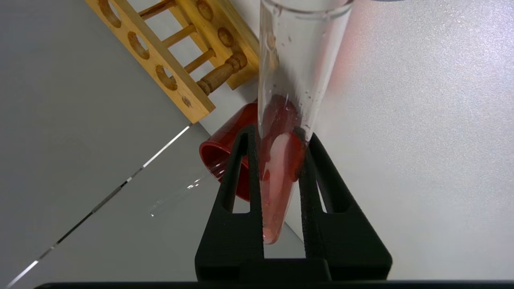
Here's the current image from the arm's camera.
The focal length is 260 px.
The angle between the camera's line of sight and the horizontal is 29 degrees.
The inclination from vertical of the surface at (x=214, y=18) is 83 degrees.
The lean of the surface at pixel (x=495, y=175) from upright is 90 degrees.
